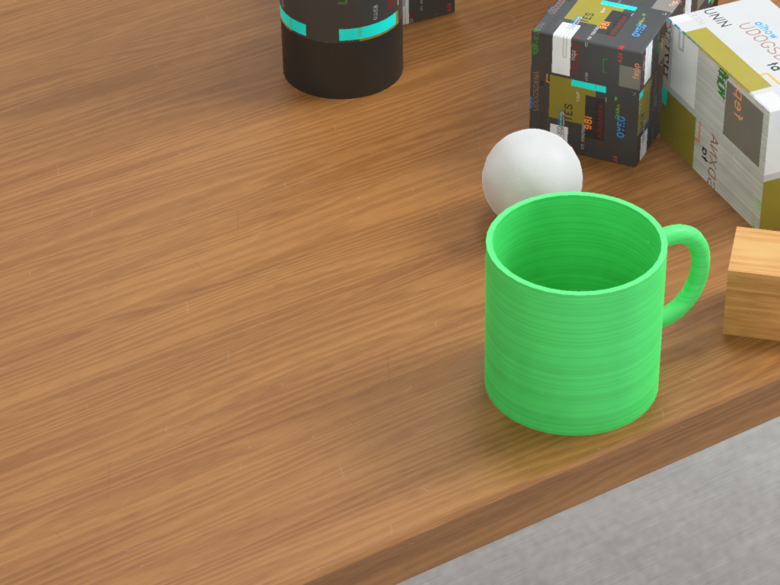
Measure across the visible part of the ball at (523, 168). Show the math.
Real size ≈ 5.4 cm
Endpoints: (482, 180), (575, 154)
Apparent size = sqrt((575 - 482)^2 + (180 - 154)^2) = 97 px
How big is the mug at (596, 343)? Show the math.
Real size ≈ 12.3 cm
Endpoints: (595, 434), (598, 194)
Apparent size = sqrt((598 - 595)^2 + (434 - 194)^2) = 240 px
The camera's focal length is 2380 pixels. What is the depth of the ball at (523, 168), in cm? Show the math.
Distance from the camera = focal length * real size / apparent size = 2380 * 5.4 / 97 = 132.5 cm
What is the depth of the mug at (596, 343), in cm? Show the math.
Distance from the camera = focal length * real size / apparent size = 2380 * 12.3 / 240 = 122.0 cm
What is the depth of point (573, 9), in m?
1.398
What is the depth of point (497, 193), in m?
1.325
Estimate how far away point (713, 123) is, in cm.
136.1
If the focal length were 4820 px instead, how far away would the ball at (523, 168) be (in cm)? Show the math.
Distance from the camera = focal length * real size / apparent size = 4820 * 5.4 / 97 = 268.3 cm
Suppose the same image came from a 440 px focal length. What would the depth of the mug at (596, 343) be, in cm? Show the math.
Distance from the camera = focal length * real size / apparent size = 440 * 12.3 / 240 = 22.6 cm
